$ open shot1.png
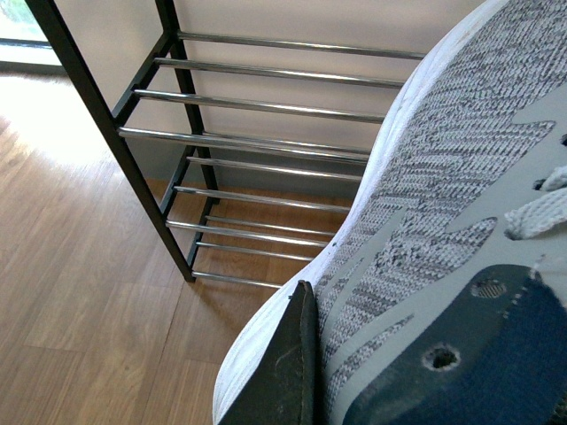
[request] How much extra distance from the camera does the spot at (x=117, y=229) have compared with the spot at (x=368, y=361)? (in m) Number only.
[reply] 0.714
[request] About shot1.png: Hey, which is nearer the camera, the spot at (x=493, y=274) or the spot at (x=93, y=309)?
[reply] spot at (x=493, y=274)
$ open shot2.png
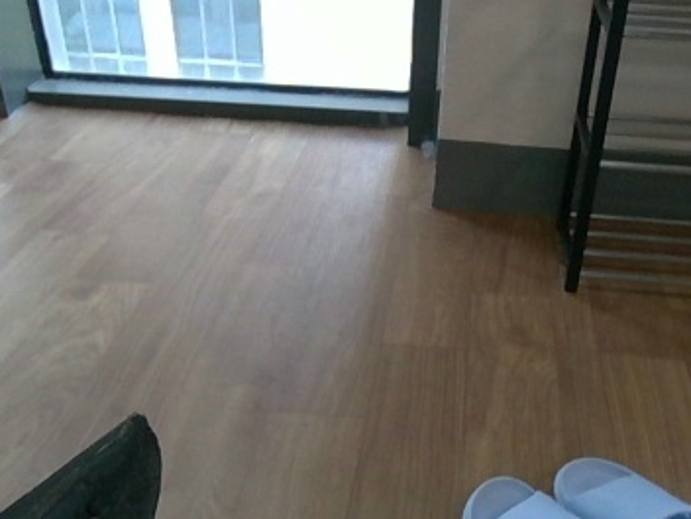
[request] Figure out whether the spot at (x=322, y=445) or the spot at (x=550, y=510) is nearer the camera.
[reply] spot at (x=550, y=510)
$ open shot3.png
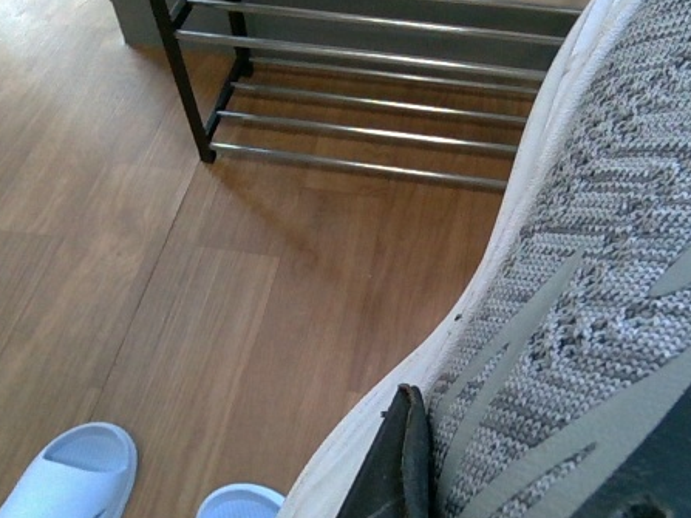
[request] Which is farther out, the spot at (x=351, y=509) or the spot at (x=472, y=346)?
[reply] spot at (x=472, y=346)
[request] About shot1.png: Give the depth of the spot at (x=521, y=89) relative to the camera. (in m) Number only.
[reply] 0.092
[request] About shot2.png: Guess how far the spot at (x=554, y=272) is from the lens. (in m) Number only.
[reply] 1.071
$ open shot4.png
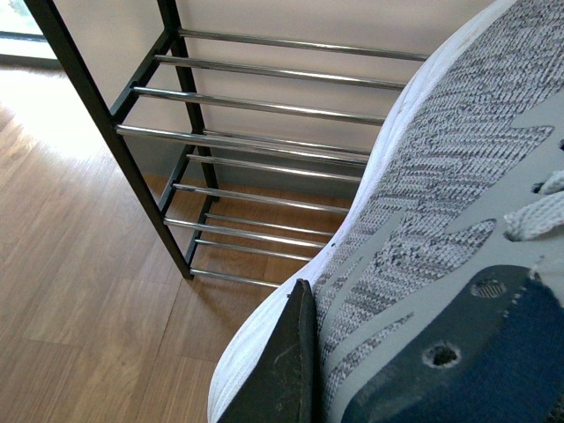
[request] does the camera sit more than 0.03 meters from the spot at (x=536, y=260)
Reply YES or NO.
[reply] YES
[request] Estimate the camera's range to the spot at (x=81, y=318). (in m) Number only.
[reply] 0.667
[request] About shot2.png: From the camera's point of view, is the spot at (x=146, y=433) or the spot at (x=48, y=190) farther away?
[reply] spot at (x=48, y=190)
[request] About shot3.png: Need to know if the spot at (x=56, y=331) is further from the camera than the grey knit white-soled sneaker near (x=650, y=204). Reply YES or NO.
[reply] YES
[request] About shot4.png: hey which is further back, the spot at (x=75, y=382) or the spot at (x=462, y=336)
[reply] spot at (x=75, y=382)
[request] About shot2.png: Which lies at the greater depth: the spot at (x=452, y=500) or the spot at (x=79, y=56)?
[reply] spot at (x=79, y=56)
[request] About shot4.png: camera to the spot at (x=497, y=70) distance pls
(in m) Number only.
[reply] 0.106
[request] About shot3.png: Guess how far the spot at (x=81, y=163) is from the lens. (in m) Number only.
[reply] 0.804
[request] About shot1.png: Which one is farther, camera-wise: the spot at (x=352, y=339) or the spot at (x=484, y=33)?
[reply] spot at (x=484, y=33)
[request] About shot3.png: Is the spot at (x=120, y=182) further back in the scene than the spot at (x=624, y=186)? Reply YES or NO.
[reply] YES
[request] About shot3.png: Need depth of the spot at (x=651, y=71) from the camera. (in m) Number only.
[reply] 0.107
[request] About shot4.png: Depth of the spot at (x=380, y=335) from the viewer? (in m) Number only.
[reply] 0.071
